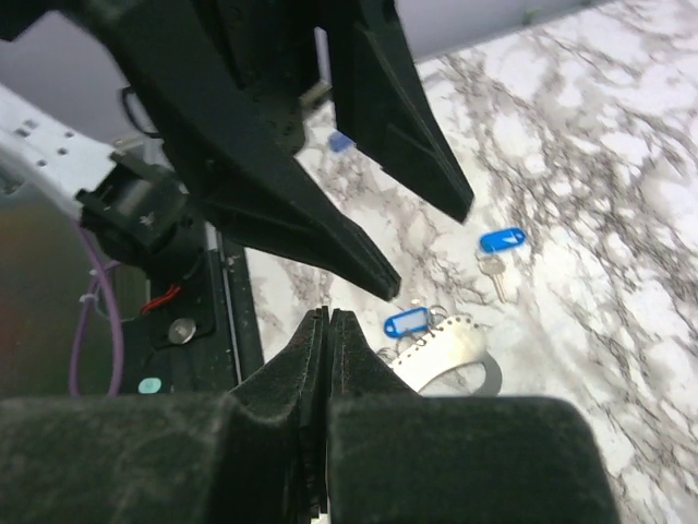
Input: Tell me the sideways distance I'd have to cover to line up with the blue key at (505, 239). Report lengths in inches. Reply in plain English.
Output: For the fingers to line up with the blue key at (505, 239), the hand should shift 6.5 inches to the right.
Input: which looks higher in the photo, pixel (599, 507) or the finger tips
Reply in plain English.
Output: In the photo, the finger tips appear higher than pixel (599, 507).
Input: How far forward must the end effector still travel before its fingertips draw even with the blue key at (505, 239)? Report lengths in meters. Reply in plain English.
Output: The blue key at (505, 239) lies ahead of the gripper tips, along the gripper axis, by 0.223 meters.
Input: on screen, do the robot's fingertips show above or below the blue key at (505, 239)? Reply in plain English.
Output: In the picture, the robot's fingertips are below the blue key at (505, 239).
